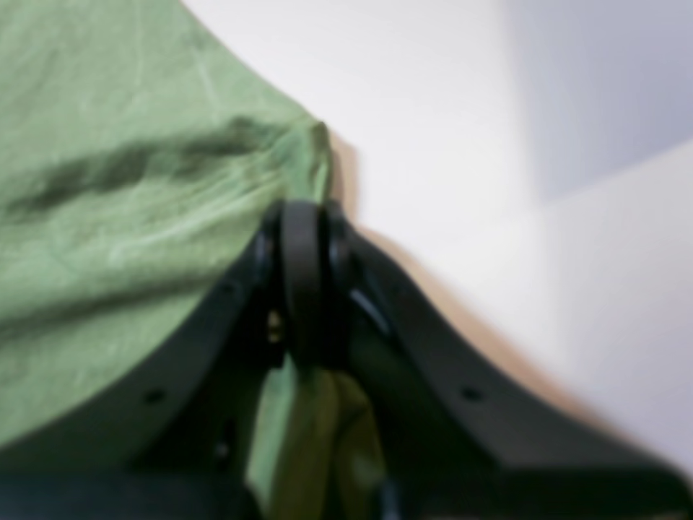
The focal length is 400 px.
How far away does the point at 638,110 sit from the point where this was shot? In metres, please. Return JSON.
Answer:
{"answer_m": 0.131}
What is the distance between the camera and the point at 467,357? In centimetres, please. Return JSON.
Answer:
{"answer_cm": 6.8}
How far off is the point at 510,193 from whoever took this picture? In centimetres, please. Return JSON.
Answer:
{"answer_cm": 12.2}
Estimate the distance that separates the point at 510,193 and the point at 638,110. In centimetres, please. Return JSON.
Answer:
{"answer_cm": 5.2}
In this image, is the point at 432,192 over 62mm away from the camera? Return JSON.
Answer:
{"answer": true}
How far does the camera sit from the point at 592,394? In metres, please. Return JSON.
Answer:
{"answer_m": 0.108}
